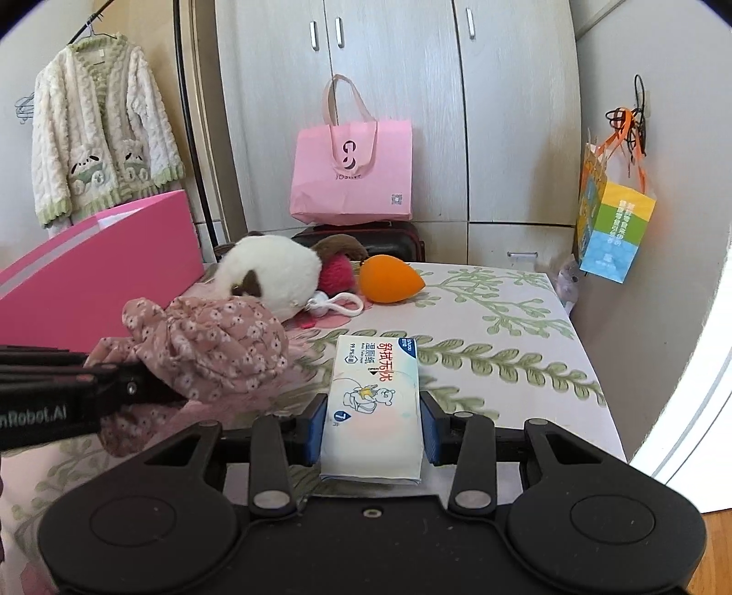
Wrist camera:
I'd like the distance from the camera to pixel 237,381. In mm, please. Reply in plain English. The camera sees pixel 237,381 at a depth of 148 millimeters.
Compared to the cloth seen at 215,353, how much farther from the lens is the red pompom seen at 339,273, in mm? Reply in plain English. The red pompom seen at 339,273 is farther from the camera than the cloth seen at 215,353 by 146 millimeters.
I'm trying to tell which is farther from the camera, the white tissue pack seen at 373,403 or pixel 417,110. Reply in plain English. Of the pair the white tissue pack seen at 373,403 and pixel 417,110, the one farther out is pixel 417,110.
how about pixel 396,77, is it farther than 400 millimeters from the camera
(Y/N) Y
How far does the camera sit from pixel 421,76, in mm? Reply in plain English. From the lens, pixel 421,76 is about 722 millimeters away.
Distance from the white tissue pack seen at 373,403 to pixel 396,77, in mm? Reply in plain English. A straight line from pixel 396,77 to the white tissue pack seen at 373,403 would be 921 millimeters long.
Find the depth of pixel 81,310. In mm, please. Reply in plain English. Looking through the camera, pixel 81,310 is about 207 millimeters away.
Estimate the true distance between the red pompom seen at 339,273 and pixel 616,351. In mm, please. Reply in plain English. The distance separating the red pompom seen at 339,273 and pixel 616,351 is roughly 680 millimeters.
